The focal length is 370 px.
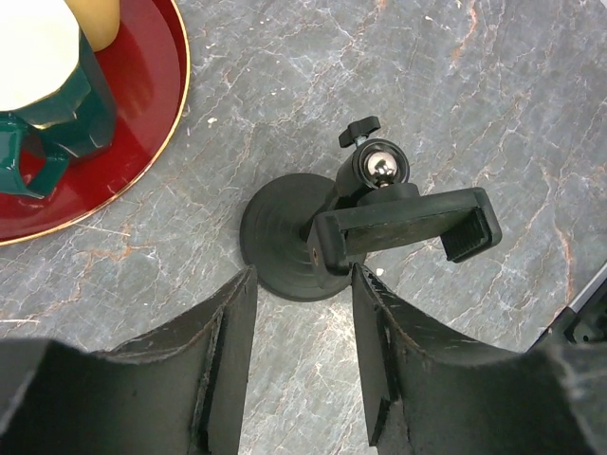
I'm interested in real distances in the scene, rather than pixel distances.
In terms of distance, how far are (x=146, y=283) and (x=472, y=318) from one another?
11.40 inches

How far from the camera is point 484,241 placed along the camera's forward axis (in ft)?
0.496

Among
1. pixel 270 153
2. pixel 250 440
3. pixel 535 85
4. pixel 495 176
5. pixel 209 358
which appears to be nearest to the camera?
pixel 209 358

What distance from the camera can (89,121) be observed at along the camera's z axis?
0.246m

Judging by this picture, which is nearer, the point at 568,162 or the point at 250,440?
the point at 250,440

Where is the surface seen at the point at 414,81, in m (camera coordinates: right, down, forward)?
(0.110, -0.153, 0.385)

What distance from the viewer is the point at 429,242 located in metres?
0.352

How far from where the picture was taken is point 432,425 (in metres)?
0.060

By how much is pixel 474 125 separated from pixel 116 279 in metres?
0.372

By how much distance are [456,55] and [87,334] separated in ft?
1.454

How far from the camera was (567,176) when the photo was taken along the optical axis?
0.401 meters

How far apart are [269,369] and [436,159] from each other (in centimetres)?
25.3

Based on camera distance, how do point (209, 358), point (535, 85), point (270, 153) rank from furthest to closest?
point (535, 85)
point (270, 153)
point (209, 358)

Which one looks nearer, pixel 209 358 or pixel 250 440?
pixel 209 358

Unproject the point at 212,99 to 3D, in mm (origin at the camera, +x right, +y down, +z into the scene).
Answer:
(-87, -118, 336)

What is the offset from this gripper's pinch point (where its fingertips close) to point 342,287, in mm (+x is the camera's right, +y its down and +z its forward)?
(31, 32, 168)

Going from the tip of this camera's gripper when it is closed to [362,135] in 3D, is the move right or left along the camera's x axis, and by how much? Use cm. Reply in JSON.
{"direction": "right", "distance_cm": 2.6}

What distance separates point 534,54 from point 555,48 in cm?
3.3

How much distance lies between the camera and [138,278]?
295mm

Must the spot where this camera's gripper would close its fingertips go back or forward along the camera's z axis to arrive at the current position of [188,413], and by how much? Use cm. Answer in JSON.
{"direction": "back", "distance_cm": 8.5}

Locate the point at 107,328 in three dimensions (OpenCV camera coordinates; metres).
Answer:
(-0.154, 0.076, 0.283)

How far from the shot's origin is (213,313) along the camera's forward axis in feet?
0.315

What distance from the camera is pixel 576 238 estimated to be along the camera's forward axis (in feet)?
1.271

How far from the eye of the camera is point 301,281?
30.5cm

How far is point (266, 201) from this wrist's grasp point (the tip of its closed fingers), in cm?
17.4

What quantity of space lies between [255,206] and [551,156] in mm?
328
